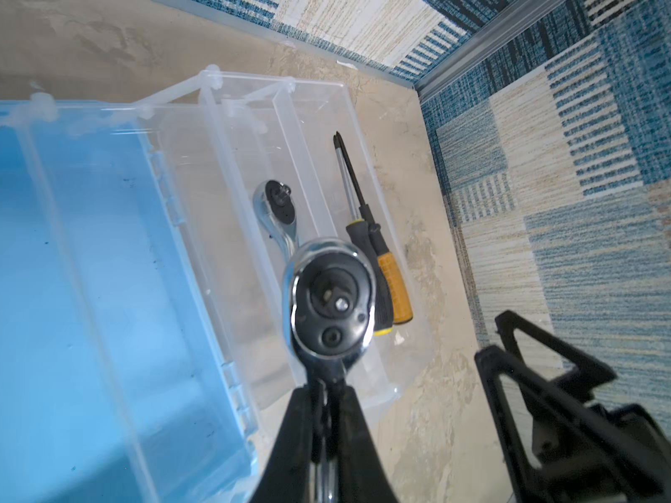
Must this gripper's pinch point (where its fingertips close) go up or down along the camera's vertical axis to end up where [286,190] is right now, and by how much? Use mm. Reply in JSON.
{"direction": "up", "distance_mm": 87}

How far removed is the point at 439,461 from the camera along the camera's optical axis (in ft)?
1.359

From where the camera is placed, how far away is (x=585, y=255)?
453mm

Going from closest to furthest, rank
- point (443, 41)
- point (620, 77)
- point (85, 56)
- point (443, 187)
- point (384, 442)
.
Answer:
1. point (85, 56)
2. point (384, 442)
3. point (620, 77)
4. point (443, 41)
5. point (443, 187)

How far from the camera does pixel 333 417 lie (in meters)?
0.084

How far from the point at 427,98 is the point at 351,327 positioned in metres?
0.646

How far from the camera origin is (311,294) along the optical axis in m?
0.088

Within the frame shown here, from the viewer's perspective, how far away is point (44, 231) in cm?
19.5

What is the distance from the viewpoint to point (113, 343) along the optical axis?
0.692 ft

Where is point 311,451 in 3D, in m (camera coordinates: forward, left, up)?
(0.079, 0.007, -0.052)

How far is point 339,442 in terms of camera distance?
0.244 ft

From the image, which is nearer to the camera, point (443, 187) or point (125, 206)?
point (125, 206)

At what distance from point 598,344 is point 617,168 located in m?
0.246

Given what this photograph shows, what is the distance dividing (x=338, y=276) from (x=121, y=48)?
1.038 feet

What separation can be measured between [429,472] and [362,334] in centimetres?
41.8

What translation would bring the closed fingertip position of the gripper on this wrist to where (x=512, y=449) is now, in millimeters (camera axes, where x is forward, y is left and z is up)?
(67, -102, -54)

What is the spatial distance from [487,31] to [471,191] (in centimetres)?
25.8

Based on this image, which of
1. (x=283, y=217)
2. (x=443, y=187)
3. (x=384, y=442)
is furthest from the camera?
(x=443, y=187)

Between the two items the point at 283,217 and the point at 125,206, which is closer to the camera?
the point at 283,217

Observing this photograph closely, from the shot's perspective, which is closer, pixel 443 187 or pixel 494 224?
pixel 494 224

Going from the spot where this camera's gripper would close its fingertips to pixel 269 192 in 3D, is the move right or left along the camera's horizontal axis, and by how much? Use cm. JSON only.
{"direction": "left", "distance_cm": 3.7}

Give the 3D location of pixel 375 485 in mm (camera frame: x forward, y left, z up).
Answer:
(59, -8, -45)

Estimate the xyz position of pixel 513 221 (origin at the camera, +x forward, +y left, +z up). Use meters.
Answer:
(0.522, -0.320, 0.052)

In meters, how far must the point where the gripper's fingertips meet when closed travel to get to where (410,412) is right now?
0.357

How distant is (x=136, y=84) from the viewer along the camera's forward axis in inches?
9.88

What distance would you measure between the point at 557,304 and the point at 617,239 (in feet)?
0.403

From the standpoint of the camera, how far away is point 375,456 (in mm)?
66
